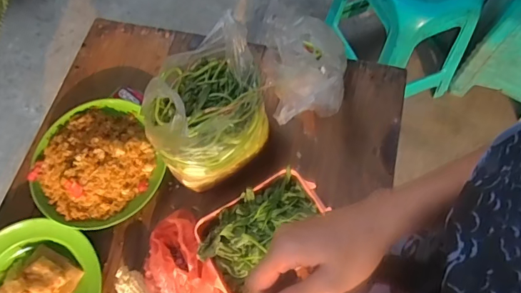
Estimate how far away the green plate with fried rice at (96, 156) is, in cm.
67.3
